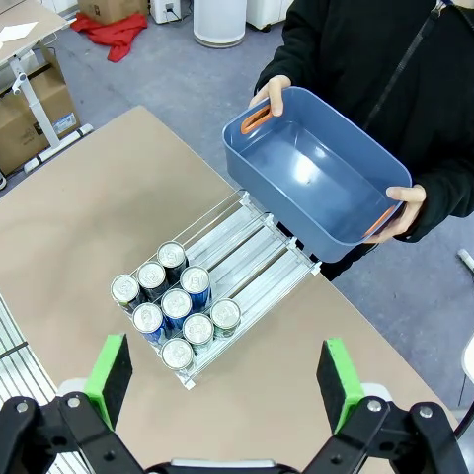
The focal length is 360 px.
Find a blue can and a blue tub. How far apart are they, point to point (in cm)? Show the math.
Blue can: pixel (195, 276), depth ≈ 60.5 cm
Blue tub: pixel (311, 167), depth ≈ 62.7 cm
Offset in the image plane ≈ 28.9 cm
Depth offset = 62.7 − 60.5 = 2.2 cm
Distance = √(offset in the image plane² + depth offset²) = √(28.9² + 2.2²) = 29.0 cm
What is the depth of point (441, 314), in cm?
165.2
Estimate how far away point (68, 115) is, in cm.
186.2
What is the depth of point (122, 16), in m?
2.370
